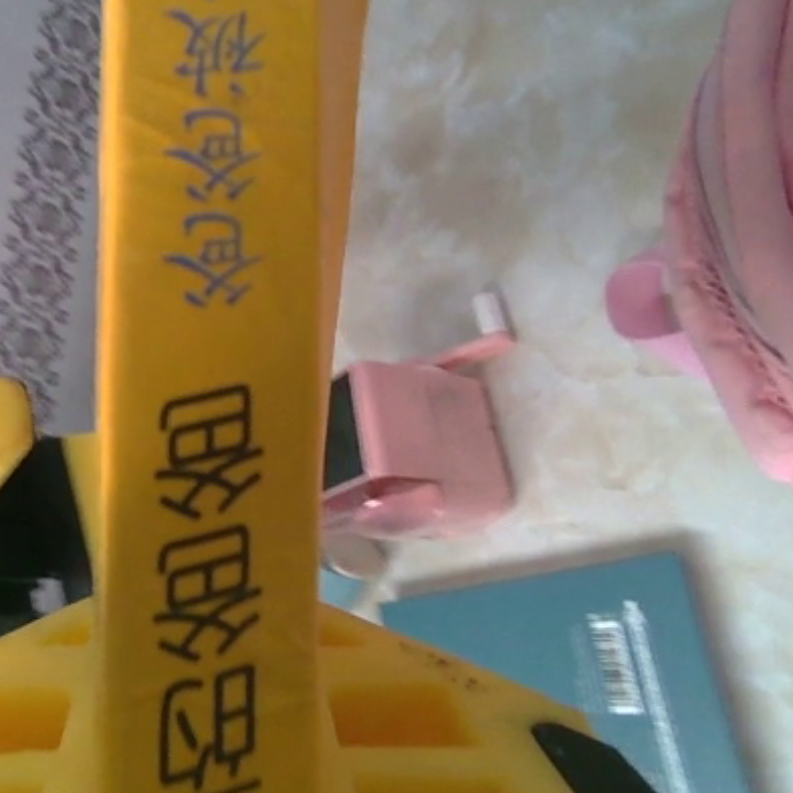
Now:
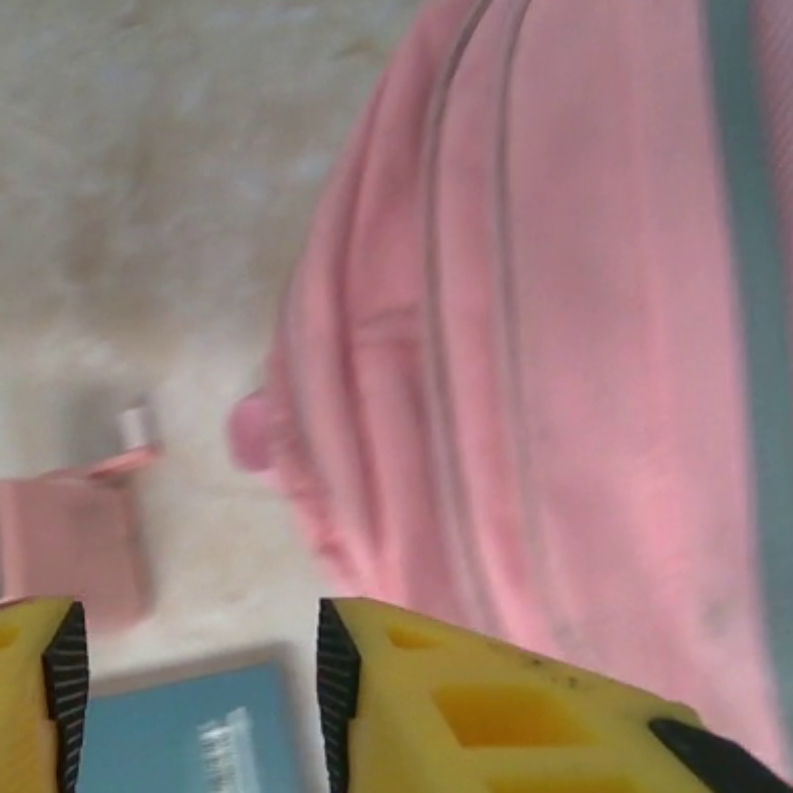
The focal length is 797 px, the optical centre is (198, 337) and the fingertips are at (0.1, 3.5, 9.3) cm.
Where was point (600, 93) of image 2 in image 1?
out of view
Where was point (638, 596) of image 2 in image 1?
out of view
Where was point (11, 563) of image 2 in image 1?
[372, 443]
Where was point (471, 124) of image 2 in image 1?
out of view
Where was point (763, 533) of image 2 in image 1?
out of view
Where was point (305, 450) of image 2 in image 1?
[726, 295]
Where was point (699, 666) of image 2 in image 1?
out of view
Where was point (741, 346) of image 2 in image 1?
out of view
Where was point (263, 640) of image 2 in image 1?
[658, 528]
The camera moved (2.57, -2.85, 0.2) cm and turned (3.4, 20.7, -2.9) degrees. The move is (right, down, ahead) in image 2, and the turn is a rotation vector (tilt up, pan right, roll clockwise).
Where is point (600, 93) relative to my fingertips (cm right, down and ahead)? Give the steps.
In image 1: out of view, so can't triangulate
Depth ~ 20.8 cm
Right of the camera = (x - centre x) * depth / focal length = (600 - 198) * 20.8 / 797 = 10.5 cm
Down from the camera = (y - centre y) * depth / focal length = (93 - 337) * 20.8 / 797 = -6.4 cm
Offset = (right, down, depth) - fingertips = (10.5, -6.4, 20.8) - (0.1, 3.5, 9.3) = (10.4, -9.9, 11.5) cm
Between the fingers? no
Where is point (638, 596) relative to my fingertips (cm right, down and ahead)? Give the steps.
In image 1: out of view, so can't triangulate
Depth ~ 18.6 cm
Right of the camera = (x - centre x) * depth / focal length = (638 - 198) * 18.6 / 797 = 10.3 cm
Down from the camera = (y - centre y) * depth / focal length = (596 - 337) * 18.6 / 797 = 6.0 cm
Offset = (right, down, depth) - fingertips = (10.3, 6.0, 18.6) - (0.1, 3.5, 9.3) = (10.2, 2.5, 9.3) cm
Between the fingers? no
